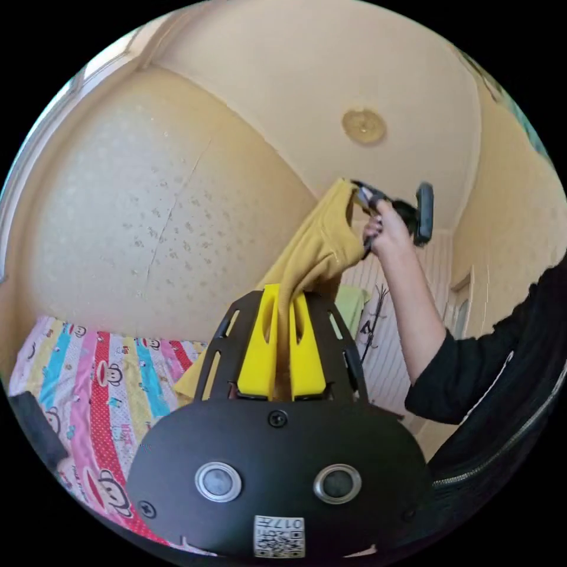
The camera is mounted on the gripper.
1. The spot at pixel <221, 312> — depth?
About 1666mm.
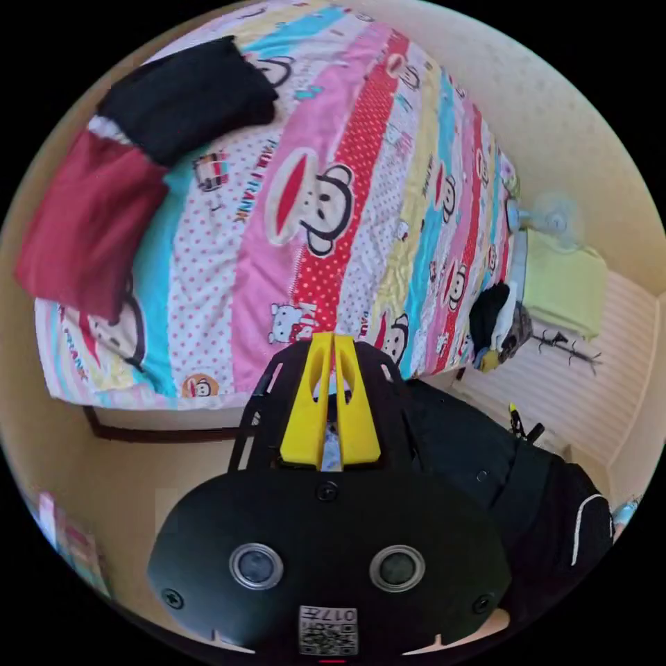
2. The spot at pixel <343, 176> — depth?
About 327mm.
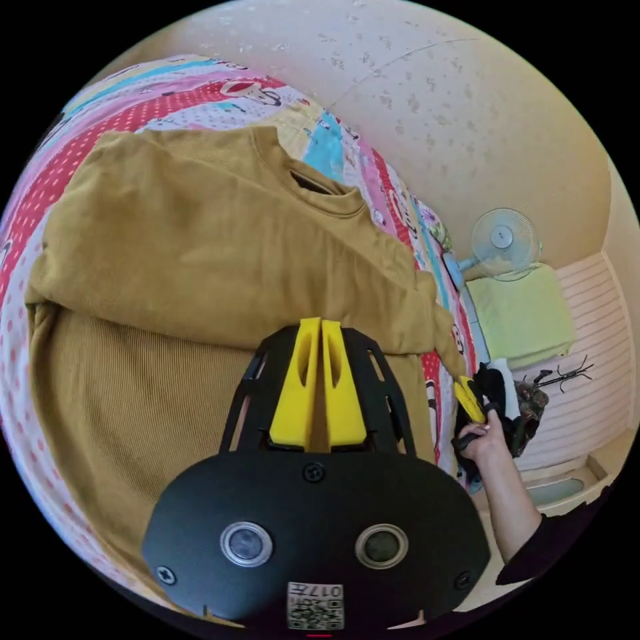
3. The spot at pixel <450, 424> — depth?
About 395mm.
